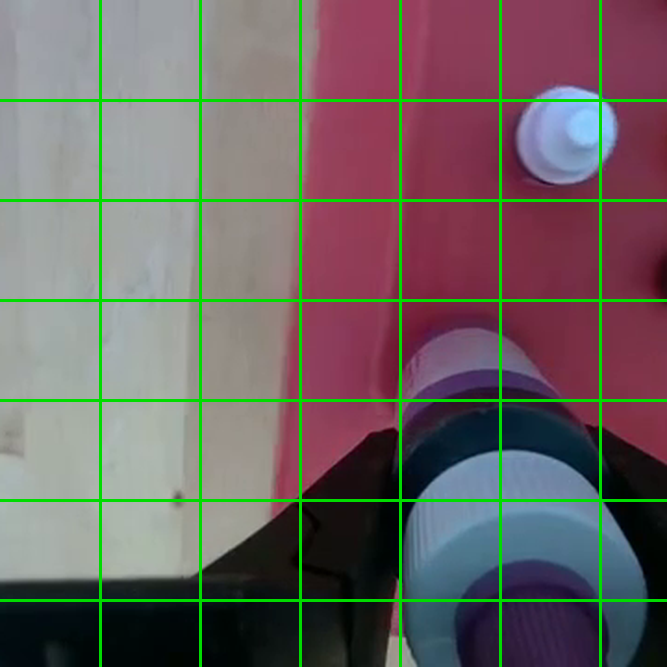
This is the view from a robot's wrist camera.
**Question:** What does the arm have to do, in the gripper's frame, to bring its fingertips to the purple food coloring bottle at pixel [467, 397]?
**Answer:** left by 0.4 cm, then up by 1.8 cm, then back by 1.8 cm

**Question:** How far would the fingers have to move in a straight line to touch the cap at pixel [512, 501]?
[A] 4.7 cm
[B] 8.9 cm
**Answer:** [A] 4.7 cm

